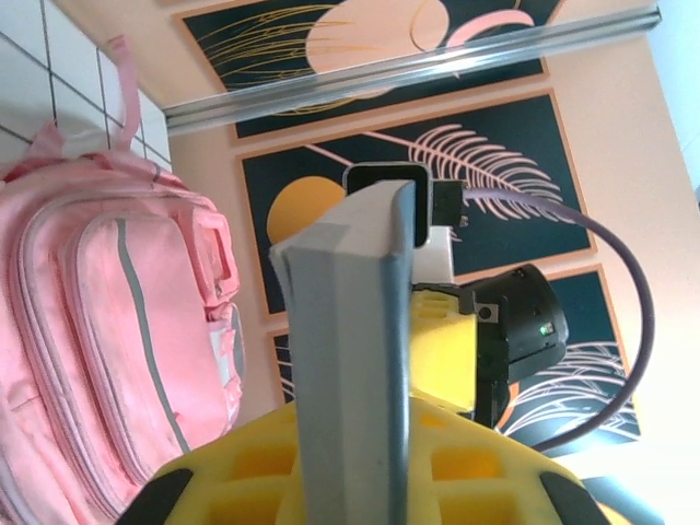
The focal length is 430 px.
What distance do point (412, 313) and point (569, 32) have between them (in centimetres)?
90.4

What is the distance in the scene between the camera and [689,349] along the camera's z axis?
0.76m

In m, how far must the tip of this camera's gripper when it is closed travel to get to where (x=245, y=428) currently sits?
0.03

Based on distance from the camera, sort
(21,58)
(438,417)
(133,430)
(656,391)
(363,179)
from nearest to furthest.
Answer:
(438,417) → (363,179) → (133,430) → (21,58) → (656,391)

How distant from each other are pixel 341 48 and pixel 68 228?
61.2 cm

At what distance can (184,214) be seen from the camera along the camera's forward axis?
1.489 ft

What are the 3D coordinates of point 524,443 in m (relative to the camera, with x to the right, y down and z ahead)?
(0.309, 0.312, 0.752)

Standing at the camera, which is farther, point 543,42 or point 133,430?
point 543,42

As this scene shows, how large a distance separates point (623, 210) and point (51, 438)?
0.90 metres

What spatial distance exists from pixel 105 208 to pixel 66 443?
17.8 cm

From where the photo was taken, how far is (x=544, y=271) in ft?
2.58

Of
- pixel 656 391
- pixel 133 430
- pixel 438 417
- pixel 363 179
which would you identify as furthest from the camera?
pixel 656 391

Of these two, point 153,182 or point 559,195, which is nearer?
point 153,182

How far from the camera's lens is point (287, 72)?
2.616 ft

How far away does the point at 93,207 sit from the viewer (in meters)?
0.34

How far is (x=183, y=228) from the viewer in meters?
0.45

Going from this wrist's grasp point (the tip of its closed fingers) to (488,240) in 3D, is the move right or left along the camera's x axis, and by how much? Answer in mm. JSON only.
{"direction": "right", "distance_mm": 258}

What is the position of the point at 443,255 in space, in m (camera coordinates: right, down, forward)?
(0.047, -0.005, 0.215)

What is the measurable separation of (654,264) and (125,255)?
0.86 m

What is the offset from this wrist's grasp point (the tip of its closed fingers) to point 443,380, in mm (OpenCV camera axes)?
(30, 4, 48)

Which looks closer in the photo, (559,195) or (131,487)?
(131,487)

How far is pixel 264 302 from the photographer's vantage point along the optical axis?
2.651 ft

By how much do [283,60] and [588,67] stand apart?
586mm

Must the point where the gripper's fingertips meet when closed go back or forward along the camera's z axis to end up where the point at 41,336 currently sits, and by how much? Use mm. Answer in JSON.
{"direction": "forward", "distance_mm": 162}

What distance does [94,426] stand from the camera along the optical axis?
0.29 m

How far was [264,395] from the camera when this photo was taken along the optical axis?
0.78m

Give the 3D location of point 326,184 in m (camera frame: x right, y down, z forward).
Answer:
(-0.041, -0.156, 0.837)
